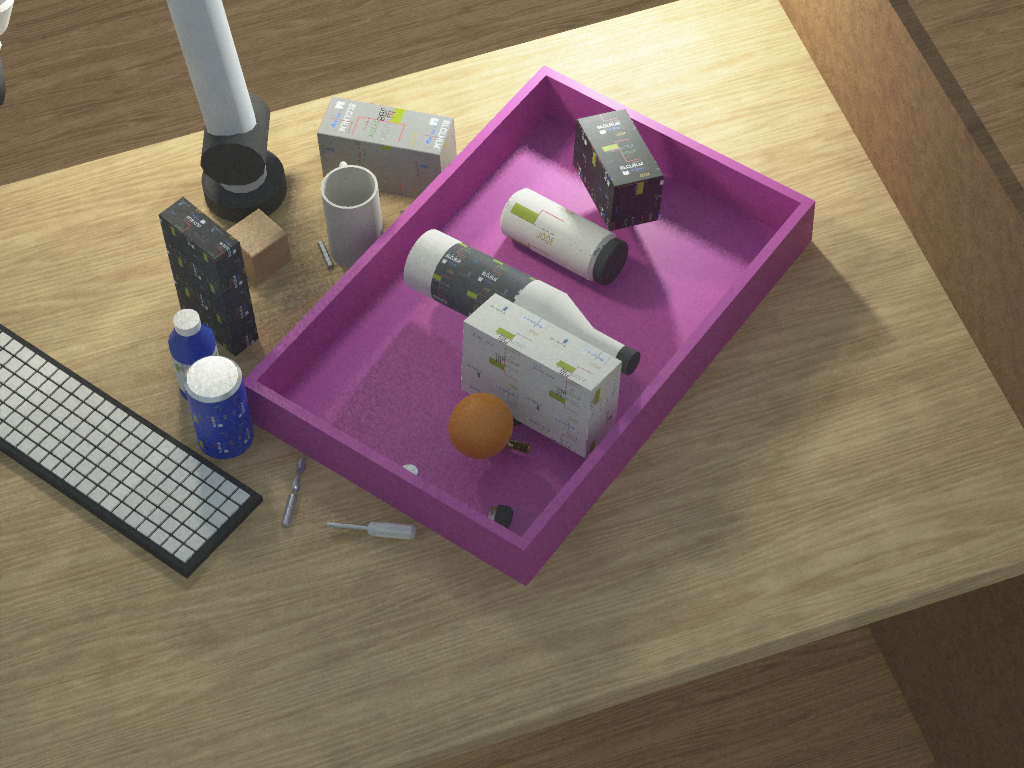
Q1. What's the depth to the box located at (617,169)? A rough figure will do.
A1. 293 cm.

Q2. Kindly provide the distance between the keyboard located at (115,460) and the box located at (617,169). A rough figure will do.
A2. 68 cm.

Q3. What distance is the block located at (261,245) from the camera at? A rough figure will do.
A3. 297 cm.

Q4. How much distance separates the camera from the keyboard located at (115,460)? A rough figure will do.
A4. 285 cm.

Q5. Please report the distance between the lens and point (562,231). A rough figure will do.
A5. 296 cm.

